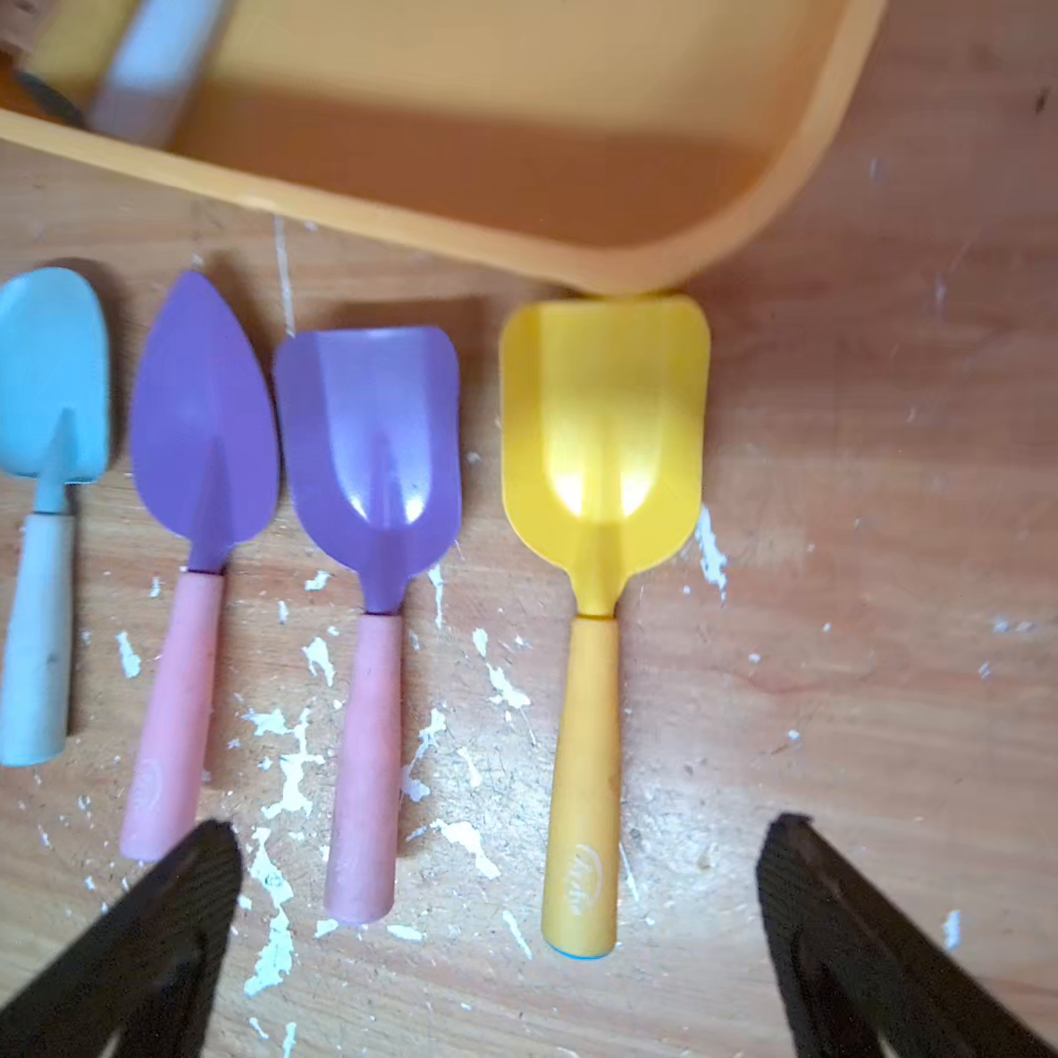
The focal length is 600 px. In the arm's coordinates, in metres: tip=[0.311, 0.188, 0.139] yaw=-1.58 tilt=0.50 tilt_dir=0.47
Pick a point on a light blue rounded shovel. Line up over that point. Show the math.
Light blue rounded shovel: pixel (39, 326)
Going straight down, the gripper lands at: (585, 657)
Offset right in the picture ~ -0.244 m
Offset up in the picture ~ 0.120 m
Picture right, in the arm's axes = (cos(yaw), sin(yaw)) = (cos(-1.58), sin(-1.58)) = (-0.009, -1.000)
Picture up, in the arm's axes = (-sin(yaw), cos(yaw)) = (1.000, -0.009)
Move = offset right * picture right + offset up * picture up = -0.244 * (-0.009, -1.000) + 0.120 * (1.000, -0.009) = (0.122, 0.243) m
New position = tip + move = (0.311, 0.188) + (0.122, 0.243) = (0.433, 0.431) m
Distance to move = sqrt(0.122**2 + 0.243**2) = 0.272 m
Lined up before the move (within 0.02 m)? 0.272 >= 0.02, so no
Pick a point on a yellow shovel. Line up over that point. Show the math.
Yellow shovel: pixel (605, 367)
Going straight down, the gripper lands at: (585, 657)
Offset right in the picture ~ 0.006 m
Offset up in the picture ~ 0.093 m
Picture right, in the arm's axes = (cos(yaw), sin(yaw)) = (cos(-1.58), sin(-1.58)) = (-0.009, -1.000)
Picture up, in the arm's axes = (-sin(yaw), cos(yaw)) = (1.000, -0.009)
Move = offset right * picture right + offset up * picture up = 0.006 * (-0.009, -1.000) + 0.093 * (1.000, -0.009) = (0.093, -0.007) m
New position = tip + move = (0.311, 0.188) + (0.093, -0.007) = (0.404, 0.181) m
Distance to move = sqrt(0.093**2 + (-0.007)**2) = 0.093 m
Lined up before the move (within 0.02 m)? 0.093 >= 0.02, so no
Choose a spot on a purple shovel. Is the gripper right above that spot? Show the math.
Purple shovel: pixel (367, 390)
Going straight down, the gripper lands at: (585, 657)
Offset right in the picture ~ -0.080 m
Offset up in the picture ~ 0.087 m
Picture right, in the arm's axes = (cos(yaw), sin(yaw)) = (cos(-1.58), sin(-1.58)) = (-0.009, -1.000)
Picture up, in the arm's axes = (-sin(yaw), cos(yaw)) = (1.000, -0.009)
Move = offset right * picture right + offset up * picture up = -0.080 * (-0.009, -1.000) + 0.087 * (1.000, -0.009) = (0.088, 0.079) m
New position = tip + move = (0.311, 0.188) + (0.088, 0.079) = (0.399, 0.267) m
Distance to move = sqrt(0.088**2 + 0.079**2) = 0.118 m
Lined up (within 0.02 m)? 0.118 >= 0.02, so no
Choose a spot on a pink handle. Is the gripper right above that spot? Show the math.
Pink handle: pixel (367, 784)
Going straight down, the gripper lands at: (585, 657)
Offset right in the picture ~ -0.078 m
Offset up in the picture ~ -0.048 m
Picture right, in the arm's axes = (cos(yaw), sin(yaw)) = (cos(-1.58), sin(-1.58)) = (-0.009, -1.000)
Picture up, in the arm's axes = (-sin(yaw), cos(yaw)) = (1.000, -0.009)
Move = offset right * picture right + offset up * picture up = -0.078 * (-0.009, -1.000) + (-0.048) * (1.000, -0.009) = (-0.047, 0.078) m
New position = tip + move = (0.311, 0.188) + (-0.047, 0.078) = (0.264, 0.266) m
Distance to move = sqrt((-0.047)**2 + 0.078**2) = 0.091 m
Lined up (within 0.02 m)? 0.091 >= 0.02, so no
